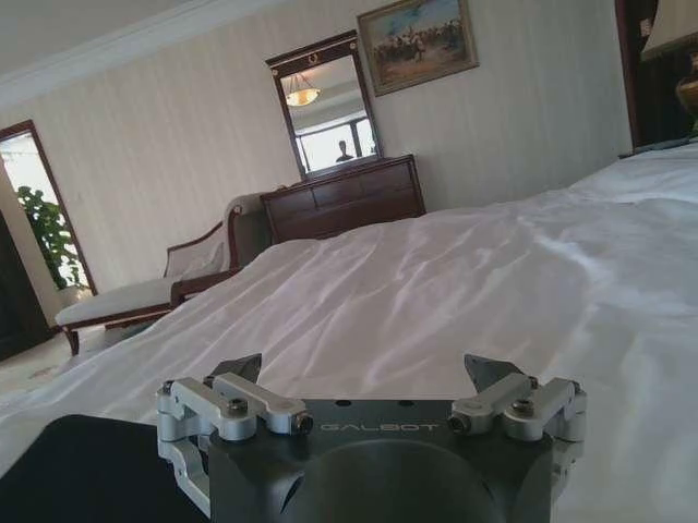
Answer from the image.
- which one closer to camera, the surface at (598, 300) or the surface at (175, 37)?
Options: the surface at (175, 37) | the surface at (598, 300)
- the surface at (598, 300)
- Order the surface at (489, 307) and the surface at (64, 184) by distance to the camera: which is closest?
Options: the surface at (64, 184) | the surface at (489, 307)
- the surface at (489, 307)
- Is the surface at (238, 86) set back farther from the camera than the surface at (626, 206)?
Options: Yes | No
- Yes
